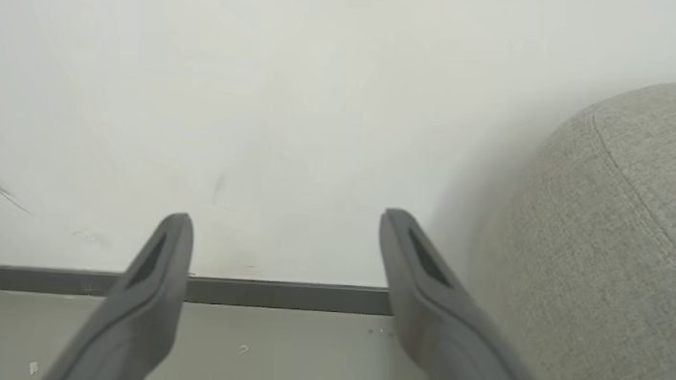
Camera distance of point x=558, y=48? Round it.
The camera is separated from point x=558, y=48 by 36 centimeters.
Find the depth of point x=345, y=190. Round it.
The distance between the camera and point x=345, y=190 comes out to 46 centimeters.
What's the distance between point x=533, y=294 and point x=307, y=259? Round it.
The distance separating point x=533, y=294 and point x=307, y=259 is roughly 28 centimeters.
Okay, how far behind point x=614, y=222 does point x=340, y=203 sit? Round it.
Measured from the camera, point x=340, y=203 sits behind point x=614, y=222 by 23 centimeters.
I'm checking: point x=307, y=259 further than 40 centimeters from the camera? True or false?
True
